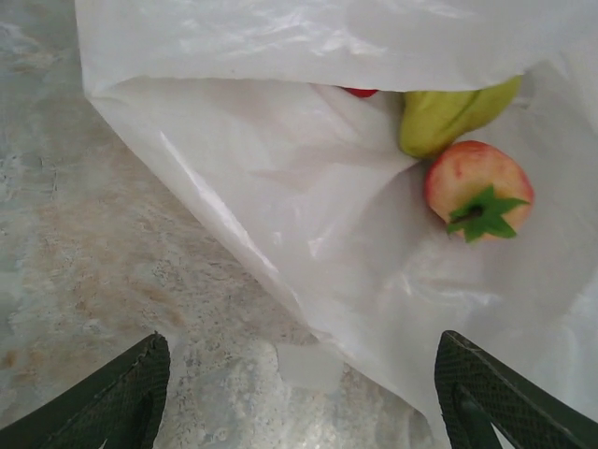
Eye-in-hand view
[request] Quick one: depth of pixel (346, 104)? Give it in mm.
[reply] Estimated at 229 mm.
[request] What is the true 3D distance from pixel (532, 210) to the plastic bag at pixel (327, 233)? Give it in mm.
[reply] About 188 mm.
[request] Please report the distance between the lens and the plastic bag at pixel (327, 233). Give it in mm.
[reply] The camera is 192 mm from the plastic bag at pixel (327, 233).
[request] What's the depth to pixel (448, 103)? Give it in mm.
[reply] It's 215 mm away.
